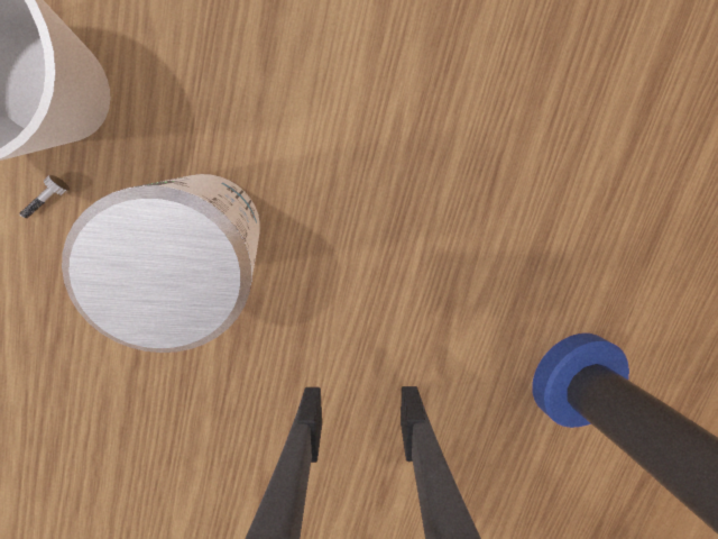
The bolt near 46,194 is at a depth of 22.3cm.
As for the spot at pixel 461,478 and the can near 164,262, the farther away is the spot at pixel 461,478.
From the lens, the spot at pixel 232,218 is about 15.3cm away.
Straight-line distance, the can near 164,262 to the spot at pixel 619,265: 36.6cm.
